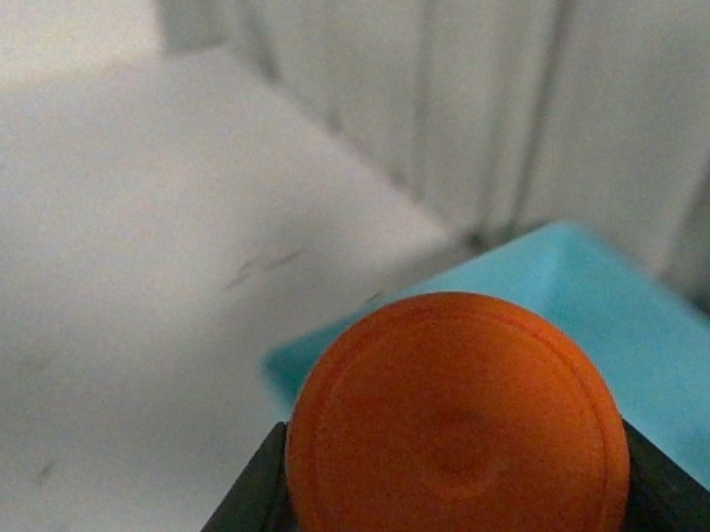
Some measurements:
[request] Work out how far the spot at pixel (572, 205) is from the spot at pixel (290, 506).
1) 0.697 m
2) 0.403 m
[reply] 2
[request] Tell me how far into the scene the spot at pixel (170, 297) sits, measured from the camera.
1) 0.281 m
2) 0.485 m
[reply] 2
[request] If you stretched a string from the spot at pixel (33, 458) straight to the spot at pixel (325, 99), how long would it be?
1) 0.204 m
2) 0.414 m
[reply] 2
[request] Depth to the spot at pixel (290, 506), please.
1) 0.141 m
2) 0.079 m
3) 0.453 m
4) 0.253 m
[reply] 2
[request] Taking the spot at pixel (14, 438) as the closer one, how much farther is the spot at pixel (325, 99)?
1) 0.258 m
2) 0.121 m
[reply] 1
